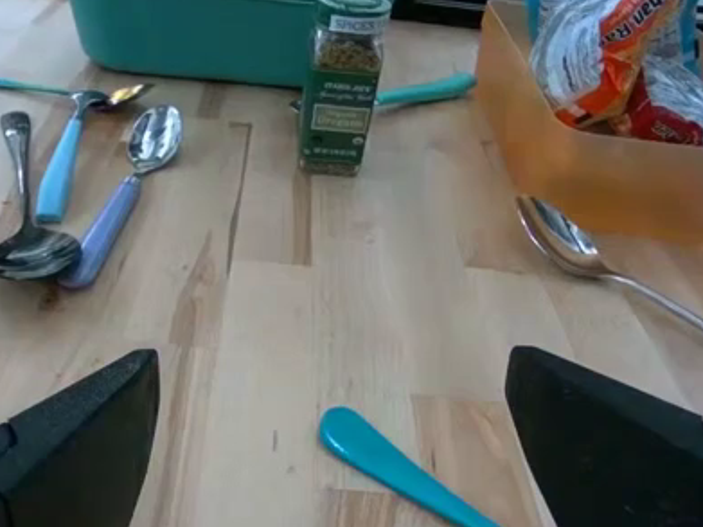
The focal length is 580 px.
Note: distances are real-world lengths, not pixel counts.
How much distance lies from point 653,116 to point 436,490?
0.286 metres

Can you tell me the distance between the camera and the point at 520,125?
1.362 feet

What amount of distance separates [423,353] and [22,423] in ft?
0.754

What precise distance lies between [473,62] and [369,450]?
0.464m

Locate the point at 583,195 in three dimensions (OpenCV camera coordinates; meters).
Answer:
(0.141, -0.042, 0.376)

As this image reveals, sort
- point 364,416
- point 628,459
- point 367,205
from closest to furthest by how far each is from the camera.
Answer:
point 628,459 → point 364,416 → point 367,205

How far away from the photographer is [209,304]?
283mm

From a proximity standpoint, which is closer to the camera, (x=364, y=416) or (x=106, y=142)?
(x=364, y=416)

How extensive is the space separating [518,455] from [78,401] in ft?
0.699

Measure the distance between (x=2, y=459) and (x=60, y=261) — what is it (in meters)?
0.225

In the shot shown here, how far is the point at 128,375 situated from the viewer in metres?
0.089

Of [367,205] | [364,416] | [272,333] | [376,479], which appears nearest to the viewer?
[376,479]

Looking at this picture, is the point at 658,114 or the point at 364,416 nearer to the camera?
the point at 364,416

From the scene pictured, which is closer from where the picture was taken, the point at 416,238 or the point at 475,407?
the point at 475,407

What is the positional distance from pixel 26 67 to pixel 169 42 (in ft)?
0.402

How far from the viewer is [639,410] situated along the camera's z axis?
82mm

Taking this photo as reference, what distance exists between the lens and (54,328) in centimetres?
25.3

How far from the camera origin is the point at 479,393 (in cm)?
27.3

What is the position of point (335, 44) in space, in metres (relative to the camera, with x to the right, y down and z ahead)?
(-0.010, -0.126, 0.336)

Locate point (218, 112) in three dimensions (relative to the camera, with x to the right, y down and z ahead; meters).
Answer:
(-0.101, -0.114, 0.434)

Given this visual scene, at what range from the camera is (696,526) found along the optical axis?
6.9 cm

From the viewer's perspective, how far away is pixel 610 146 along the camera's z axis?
13.89 inches

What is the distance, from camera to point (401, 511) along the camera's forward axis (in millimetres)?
221
